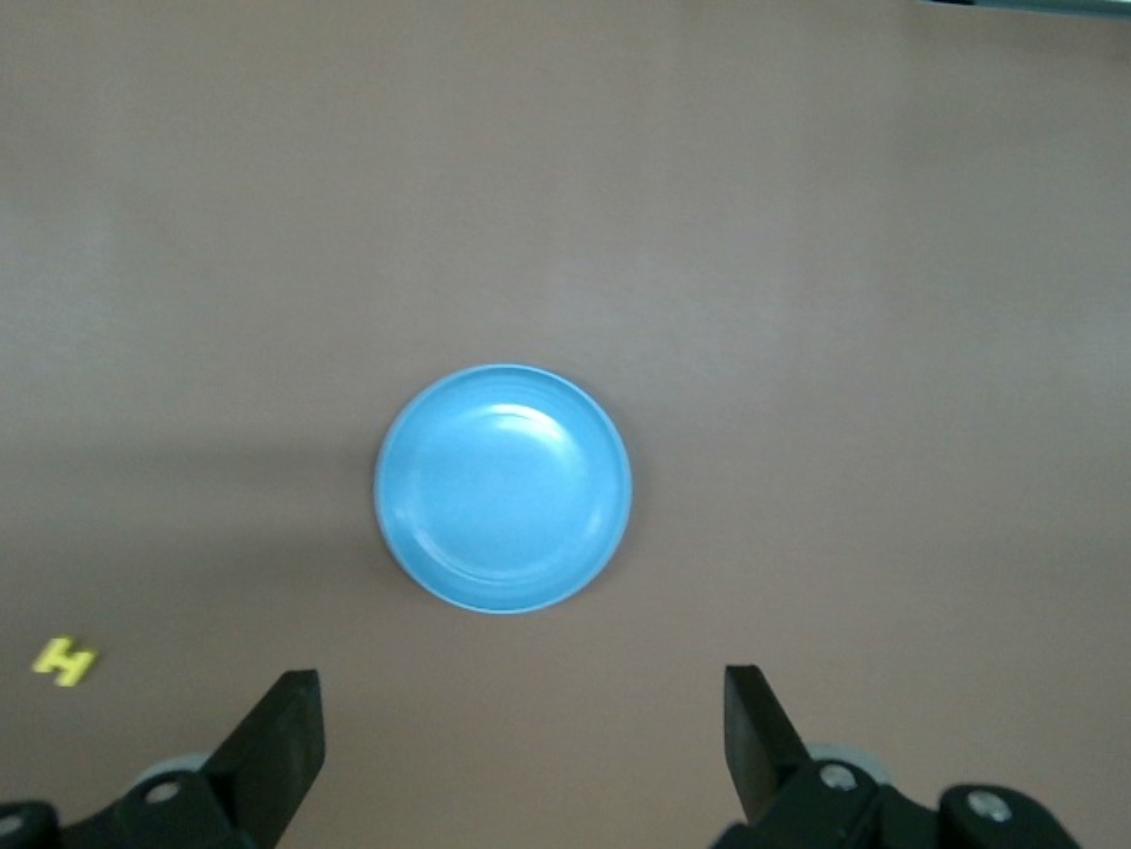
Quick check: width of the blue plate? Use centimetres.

20.0cm

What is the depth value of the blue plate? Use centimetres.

55.6cm

